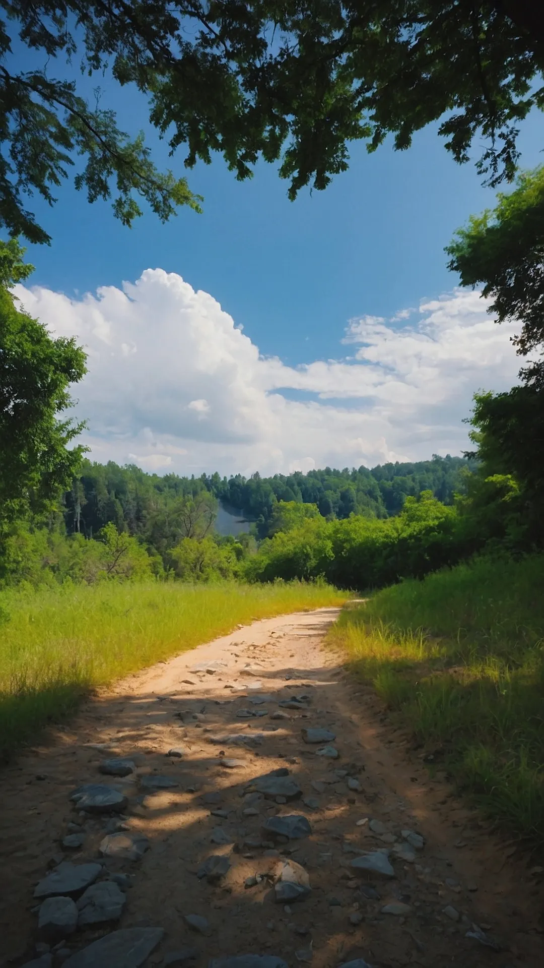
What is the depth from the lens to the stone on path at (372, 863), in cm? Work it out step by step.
Opposite edges: (350, 863), (395, 875)
Physical size parallel to the image plane ≈ 24.9 cm
Apparent size = √((395 − 350)² + (875 − 863)²) = 47 px
Focal length ≈ 470 px
Distance from the camera = focal length × physical size / apparent size = 470 × 24.9 / 47 = 249.0 cm
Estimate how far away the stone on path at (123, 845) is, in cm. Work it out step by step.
Opposite edges: (101, 841), (147, 849)
Physical size parallel to the image plane ≈ 27.0 cm
Apparent size = √((147 − 101)² + (849 − 841)²) = 47 px
Distance from the camera = focal length × physical size / apparent size = 470 × 27.0 / 47 = 270.0 cm
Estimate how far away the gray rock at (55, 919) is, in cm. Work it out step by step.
Opposite edges: (57, 896), (57, 941)
Physical size parallel to the image plane ≈ 19.8 cm
Apparent size = 941 − 896 = 45 px
Distance from the camera = focal length × physical size / apparent size = 470 × 19.8 / 45 = 206.8 cm
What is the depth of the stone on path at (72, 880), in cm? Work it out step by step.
Opposite edges: (34, 896), (101, 867)
Physical size parallel to the image plane ≈ 37.3 cm
Apparent size = √((101 − 34)² + (896 − 867)²) = 73 px
Distance from the camera = focal length × physical size / apparent size = 470 × 37.3 / 73 = 240.2 cm
